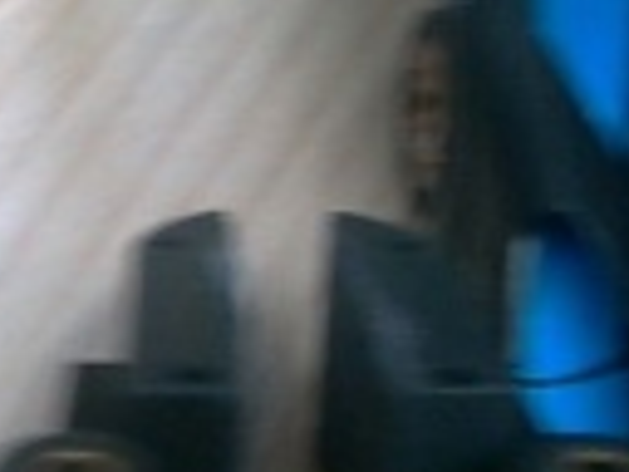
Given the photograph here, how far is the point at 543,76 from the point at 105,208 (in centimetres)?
5.6

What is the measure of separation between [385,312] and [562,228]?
0.014 m

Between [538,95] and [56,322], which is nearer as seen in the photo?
[538,95]

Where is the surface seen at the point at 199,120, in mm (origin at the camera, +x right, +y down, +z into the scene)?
(-14, -14, 129)

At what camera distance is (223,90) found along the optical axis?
132 millimetres

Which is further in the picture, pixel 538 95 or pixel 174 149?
pixel 174 149

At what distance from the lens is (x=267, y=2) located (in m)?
0.139

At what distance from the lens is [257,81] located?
0.133 meters

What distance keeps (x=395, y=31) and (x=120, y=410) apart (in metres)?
0.077

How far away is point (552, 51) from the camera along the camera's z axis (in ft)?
0.287

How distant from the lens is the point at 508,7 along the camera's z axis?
89mm

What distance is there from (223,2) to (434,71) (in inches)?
1.84

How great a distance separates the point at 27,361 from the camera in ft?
0.369

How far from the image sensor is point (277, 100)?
0.132 m

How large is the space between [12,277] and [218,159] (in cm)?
2.8

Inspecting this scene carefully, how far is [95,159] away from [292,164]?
2.3 cm

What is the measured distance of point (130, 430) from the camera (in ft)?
0.252

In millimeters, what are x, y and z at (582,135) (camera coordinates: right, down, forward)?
(20, -8, 85)

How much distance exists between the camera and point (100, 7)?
13.5cm

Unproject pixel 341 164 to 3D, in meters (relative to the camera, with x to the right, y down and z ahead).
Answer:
(0.003, -0.008, 0.129)
